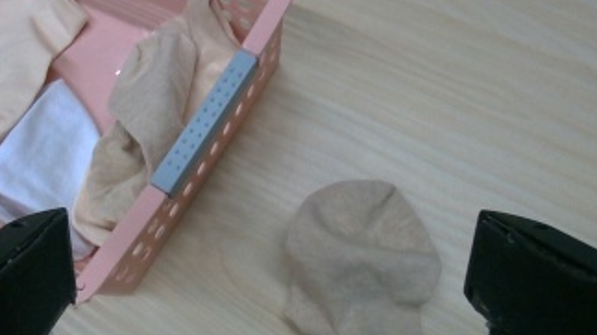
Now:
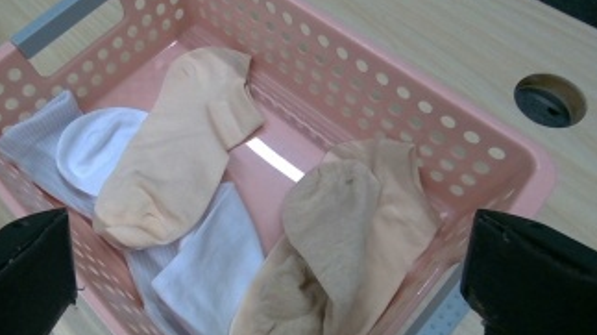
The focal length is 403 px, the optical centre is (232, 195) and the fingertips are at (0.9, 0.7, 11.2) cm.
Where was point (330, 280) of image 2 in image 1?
[136, 126]
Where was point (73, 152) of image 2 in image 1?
out of view
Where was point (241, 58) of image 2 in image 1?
out of view
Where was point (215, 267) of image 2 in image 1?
[48, 154]
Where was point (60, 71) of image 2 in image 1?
out of view
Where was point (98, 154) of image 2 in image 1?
out of view
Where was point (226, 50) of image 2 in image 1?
out of view
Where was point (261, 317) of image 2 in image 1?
[94, 185]
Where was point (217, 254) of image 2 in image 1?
[48, 142]
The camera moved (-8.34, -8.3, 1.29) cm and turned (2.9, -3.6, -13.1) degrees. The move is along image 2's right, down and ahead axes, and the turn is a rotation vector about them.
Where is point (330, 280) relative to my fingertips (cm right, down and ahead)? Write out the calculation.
In image 1: (136, 126)
Lens distortion: small
Without the rotation = (136, 126) rotated by (-2.9, 3.6, 13.1) degrees = (178, 131)
Shift in x = 178 − 330 = -152 px
Pixels from centre = 178 − 232 = -54 px
Depth = (focal length × move right − pixels from centre × move ahead) / shift = (403 × (-8.34) − (-54) × 1.29) / (-152) = (-3361.02 − (-69.66)) / (-152) = -3291.36 / (-152) = 21.7 cm
Right of the camera = (x − centre x) × depth / focal length = (330 − 232) × 21.7 / 403 = 5.3 cm
Down from the camera = (y − centre y) × depth / focal length = (280 − 195) × 21.7 / 403 = 4.6 cm
From the fingertips = (right, down, depth) − fingertips = (5.3, 4.6, 21.7) − (0.9, 0.7, 11.2) = (4.4, 3.9, 10.5) cm
Between the fingers? no
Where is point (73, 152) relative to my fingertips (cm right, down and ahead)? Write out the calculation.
In image 1: out of view, so can't triangulate
Depth ≈ 30.2 cm
Right of the camera = (x − centre x) × depth / focal length = (73 − 232) × 30.2 / 403 = -11.9 cm
Down from the camera = (y − centre y) × depth / focal length = (152 − 195) × 30.2 / 403 = -3.2 cm
From the fingertips = (right, down, depth) − fingertips = (-11.9, -3.2, 30.2) − (0.9, 0.7, 11.2) = (-12.8, -3.9, 19.0) cm
Between the fingers? no
